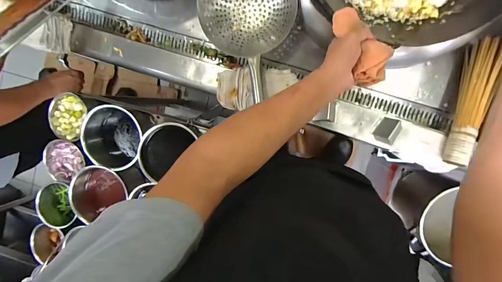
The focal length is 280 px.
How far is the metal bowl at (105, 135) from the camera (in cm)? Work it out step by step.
Opposite edges: (112, 104), (112, 170)
True span ≈ 16.5 cm
Span in the image = 170 - 104 = 66 px
Depth = focal length · true span / span in the image = 280 · 16.5 / 66 = 70.0 cm
